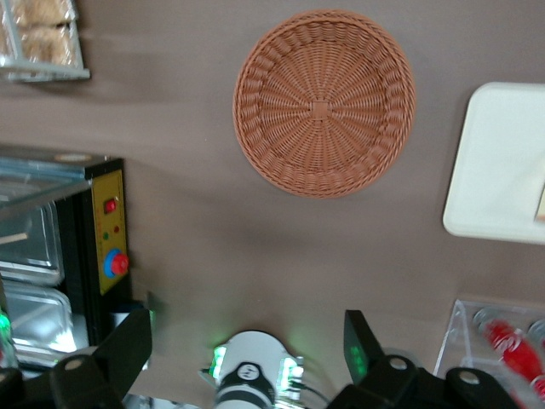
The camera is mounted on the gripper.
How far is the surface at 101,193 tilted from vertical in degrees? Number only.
3
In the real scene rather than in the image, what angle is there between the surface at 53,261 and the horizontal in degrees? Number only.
14
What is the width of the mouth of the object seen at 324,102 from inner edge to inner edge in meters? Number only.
0.275
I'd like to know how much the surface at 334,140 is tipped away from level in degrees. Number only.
1
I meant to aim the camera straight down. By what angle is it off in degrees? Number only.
18
